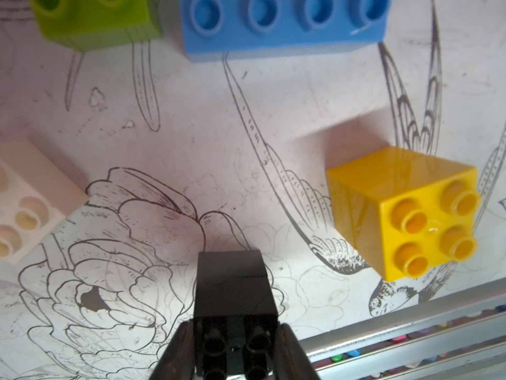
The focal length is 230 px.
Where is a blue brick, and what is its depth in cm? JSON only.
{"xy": [222, 25], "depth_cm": 6.4}
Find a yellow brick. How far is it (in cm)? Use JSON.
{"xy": [404, 195], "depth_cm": 7.2}
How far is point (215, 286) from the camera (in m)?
0.10
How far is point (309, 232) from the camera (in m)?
0.12
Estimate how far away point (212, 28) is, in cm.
6.4
